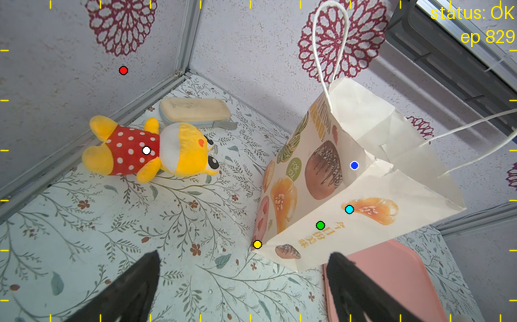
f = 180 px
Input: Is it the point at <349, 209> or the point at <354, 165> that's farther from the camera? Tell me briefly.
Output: It's the point at <349, 209>.
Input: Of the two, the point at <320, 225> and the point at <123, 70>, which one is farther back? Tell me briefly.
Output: The point at <123, 70> is the farther one.
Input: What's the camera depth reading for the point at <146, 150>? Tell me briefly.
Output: About 297 millimetres from the camera.
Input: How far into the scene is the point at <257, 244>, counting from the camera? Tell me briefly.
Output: Roughly 334 millimetres.
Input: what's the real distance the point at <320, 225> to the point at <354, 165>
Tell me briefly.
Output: It comes to 104 millimetres.
